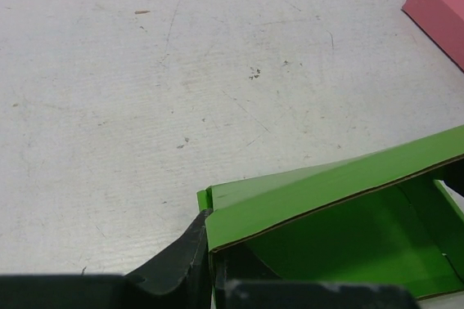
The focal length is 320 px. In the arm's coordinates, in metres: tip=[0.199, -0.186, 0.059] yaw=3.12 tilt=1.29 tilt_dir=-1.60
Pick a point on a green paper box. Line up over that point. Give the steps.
Green paper box: at (375, 218)
Spot straight below the gripper: (215, 243)
Gap right in the image: about 0.094 m
Gap up in the image: about 0.014 m
Image right, in the arm's axes = (cos(yaw), sin(yaw)) = (cos(3.12), sin(3.12)) = (-1.000, 0.022)
Image up, in the arm's axes = (-sin(yaw), cos(yaw)) = (-0.022, -1.000)
Move = gap right * image right + gap up * image up = 0.094 * (-1.000, 0.022) + 0.014 * (-0.022, -1.000) = (-0.094, -0.012) m
New position = tip + move = (0.199, -0.186) + (-0.094, -0.012) = (0.105, -0.198) m
Length of the move = sqrt((-0.094)^2 + (-0.012)^2) = 0.095 m
Lined up to begin with (within 0.02 m)? 0.095 >= 0.02, so no
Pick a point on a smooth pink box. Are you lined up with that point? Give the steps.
Smooth pink box: at (452, 12)
Spot straight below the gripper: (215, 243)
Gap right in the image: about 0.170 m
Gap up in the image: about 0.171 m
Image right, in the arm's axes = (cos(yaw), sin(yaw)) = (cos(3.12), sin(3.12)) = (-1.000, 0.022)
Image up, in the arm's axes = (-sin(yaw), cos(yaw)) = (-0.022, -1.000)
Move = gap right * image right + gap up * image up = 0.170 * (-1.000, 0.022) + 0.171 * (-0.022, -1.000) = (-0.174, -0.167) m
New position = tip + move = (0.199, -0.186) + (-0.174, -0.167) = (0.025, -0.353) m
Length of the move = sqrt((-0.174)^2 + (-0.167)^2) = 0.241 m
Lined up (within 0.02 m)? 0.241 >= 0.02, so no
